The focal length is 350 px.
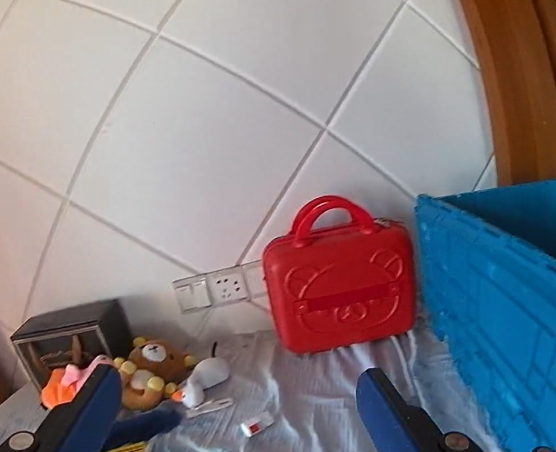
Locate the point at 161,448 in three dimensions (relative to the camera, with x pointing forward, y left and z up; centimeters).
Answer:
(47.7, 19.0, -37.0)

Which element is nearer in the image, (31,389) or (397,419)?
(397,419)

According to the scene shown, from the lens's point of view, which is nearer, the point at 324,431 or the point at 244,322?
the point at 324,431

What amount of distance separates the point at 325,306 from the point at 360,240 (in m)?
0.14

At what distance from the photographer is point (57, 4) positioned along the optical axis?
57.9cm

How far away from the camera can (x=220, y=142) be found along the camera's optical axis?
71.6cm

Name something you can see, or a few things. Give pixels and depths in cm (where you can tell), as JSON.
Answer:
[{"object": "white toy", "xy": [205, 377], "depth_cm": 61.1}, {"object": "dark box", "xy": [72, 339], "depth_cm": 62.3}, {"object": "blue crate", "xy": [550, 346]}, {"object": "brown bear plush", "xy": [149, 367], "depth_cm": 61.0}, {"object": "red case", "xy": [339, 283], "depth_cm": 63.1}]

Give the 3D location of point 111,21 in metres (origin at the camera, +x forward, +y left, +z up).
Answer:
(0.618, 0.344, 0.470)

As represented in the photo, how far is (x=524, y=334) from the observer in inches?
10.33

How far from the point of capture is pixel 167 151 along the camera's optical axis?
0.70 m

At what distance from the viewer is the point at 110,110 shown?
2.174ft

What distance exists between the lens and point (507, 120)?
2.219 feet

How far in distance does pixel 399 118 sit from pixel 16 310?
1.07 meters

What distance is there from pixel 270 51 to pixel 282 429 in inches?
28.59

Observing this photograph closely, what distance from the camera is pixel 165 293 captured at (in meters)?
0.76

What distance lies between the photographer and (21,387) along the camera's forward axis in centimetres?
75.1

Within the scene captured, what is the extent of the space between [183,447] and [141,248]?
1.432ft

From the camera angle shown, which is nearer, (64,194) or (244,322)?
(64,194)
